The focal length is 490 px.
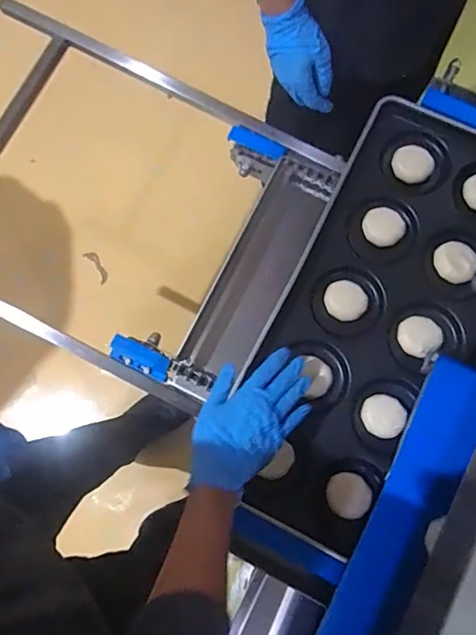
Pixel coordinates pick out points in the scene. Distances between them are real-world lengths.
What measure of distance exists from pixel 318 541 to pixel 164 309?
0.93 meters

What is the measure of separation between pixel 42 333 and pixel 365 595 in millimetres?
547

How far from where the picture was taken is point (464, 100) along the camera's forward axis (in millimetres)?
692

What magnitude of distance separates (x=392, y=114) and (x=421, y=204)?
0.447 feet

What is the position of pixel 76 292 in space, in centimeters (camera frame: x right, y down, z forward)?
(-45.5, -6.9, 141.6)

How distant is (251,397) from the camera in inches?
22.26

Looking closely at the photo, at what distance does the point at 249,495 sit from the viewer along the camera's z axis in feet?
2.04

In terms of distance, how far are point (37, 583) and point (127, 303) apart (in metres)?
1.02

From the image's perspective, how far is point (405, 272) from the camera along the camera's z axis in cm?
68.1

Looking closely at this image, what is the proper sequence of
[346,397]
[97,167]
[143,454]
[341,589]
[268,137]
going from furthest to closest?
[97,167], [143,454], [268,137], [346,397], [341,589]

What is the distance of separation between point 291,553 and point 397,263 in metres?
0.41

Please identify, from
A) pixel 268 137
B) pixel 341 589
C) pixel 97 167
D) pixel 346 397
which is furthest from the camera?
pixel 97 167

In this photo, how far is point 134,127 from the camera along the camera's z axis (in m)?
1.50

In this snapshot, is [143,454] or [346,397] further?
[143,454]

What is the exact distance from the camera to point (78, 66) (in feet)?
4.68

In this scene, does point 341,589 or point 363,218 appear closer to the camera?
point 341,589

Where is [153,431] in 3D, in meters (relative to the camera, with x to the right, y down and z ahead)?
(-0.223, 0.302, 1.317)

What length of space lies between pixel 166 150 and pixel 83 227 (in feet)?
1.11

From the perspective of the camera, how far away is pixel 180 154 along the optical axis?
4.895 feet

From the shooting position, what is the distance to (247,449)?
54.0 centimetres

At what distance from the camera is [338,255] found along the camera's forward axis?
0.69 metres

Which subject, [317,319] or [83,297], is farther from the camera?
[83,297]

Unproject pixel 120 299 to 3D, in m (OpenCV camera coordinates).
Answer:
(-0.335, -0.051, 1.428)
